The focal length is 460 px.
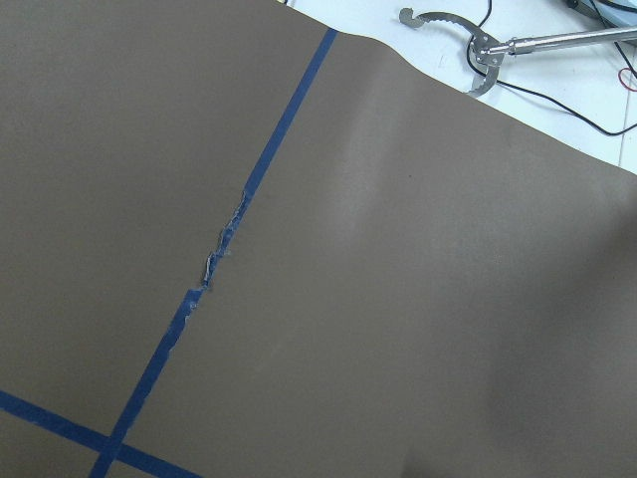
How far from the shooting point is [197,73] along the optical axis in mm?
399

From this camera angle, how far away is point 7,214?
0.327 metres

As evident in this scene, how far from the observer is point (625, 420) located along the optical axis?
37.7cm

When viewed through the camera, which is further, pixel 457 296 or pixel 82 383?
pixel 457 296

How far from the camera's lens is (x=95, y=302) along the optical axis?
32.0 cm

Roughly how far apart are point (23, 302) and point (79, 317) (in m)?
0.037

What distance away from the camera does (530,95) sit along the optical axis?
24.69 inches

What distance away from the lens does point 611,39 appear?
2.105 ft

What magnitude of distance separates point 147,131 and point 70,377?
0.192 meters

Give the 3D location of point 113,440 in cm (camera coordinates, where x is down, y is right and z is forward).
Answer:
(12.7, -13.1, 29.6)

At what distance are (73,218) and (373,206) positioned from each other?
233mm

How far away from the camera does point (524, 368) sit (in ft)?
1.230

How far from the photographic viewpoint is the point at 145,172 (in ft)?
1.180

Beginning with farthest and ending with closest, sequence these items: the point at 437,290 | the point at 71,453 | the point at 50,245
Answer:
1. the point at 437,290
2. the point at 50,245
3. the point at 71,453

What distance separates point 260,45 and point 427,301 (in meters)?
0.273

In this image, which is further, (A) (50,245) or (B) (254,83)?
(B) (254,83)

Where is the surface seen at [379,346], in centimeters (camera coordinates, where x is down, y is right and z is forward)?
(8.0, 4.7, 35.5)

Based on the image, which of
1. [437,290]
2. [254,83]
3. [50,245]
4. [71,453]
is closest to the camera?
[71,453]

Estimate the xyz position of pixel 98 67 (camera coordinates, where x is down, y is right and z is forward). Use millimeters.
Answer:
(-144, -182, 381)

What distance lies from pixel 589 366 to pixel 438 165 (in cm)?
21.4

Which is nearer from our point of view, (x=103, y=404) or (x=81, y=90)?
(x=103, y=404)

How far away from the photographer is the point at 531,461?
1.150 feet

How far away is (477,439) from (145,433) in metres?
0.238
